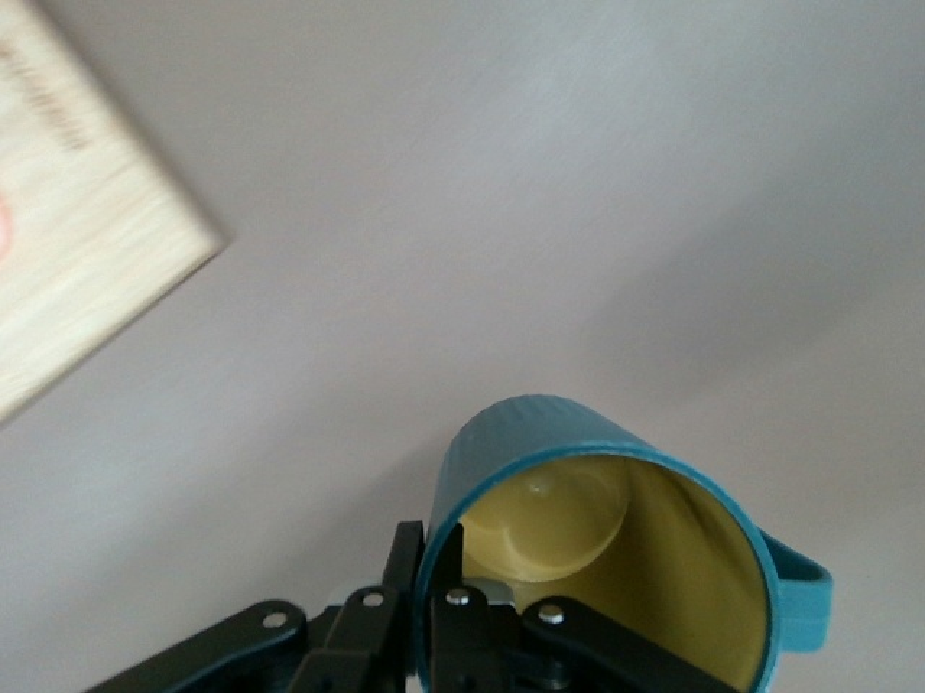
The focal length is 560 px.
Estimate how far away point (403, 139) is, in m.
0.33
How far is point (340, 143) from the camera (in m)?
0.33
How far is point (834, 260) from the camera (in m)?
0.34
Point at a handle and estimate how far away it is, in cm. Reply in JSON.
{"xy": [804, 583], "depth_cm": 14.4}
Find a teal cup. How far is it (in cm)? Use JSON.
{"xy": [570, 506], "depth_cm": 20.8}
